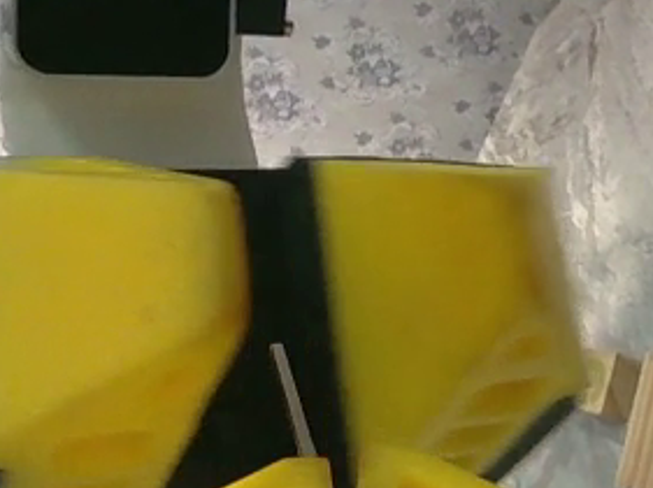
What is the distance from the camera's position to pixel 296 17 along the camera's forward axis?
711 millimetres

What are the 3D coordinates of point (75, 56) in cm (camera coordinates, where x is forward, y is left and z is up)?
(16.8, 4.7, 3.5)

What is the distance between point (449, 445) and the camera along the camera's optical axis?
0.13m

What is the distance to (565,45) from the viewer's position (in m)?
0.63

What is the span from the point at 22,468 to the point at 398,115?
0.66 m

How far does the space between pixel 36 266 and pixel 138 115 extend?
8.8 centimetres

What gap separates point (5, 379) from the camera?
0.09 meters

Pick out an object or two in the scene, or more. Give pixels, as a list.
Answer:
- key (300, 426)

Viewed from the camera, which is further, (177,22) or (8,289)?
(177,22)

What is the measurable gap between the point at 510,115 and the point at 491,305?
1.923ft

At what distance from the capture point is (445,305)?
0.11 meters

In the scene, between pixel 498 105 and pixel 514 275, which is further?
pixel 498 105

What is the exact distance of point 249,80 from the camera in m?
0.72

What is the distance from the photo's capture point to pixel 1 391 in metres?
0.09

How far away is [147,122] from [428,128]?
1.916 ft

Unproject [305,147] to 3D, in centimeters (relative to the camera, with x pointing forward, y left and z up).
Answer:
(73.8, 1.7, 7.9)

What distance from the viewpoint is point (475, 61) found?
29.00 inches

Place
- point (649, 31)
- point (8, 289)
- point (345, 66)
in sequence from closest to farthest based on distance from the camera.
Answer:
point (8, 289) → point (649, 31) → point (345, 66)
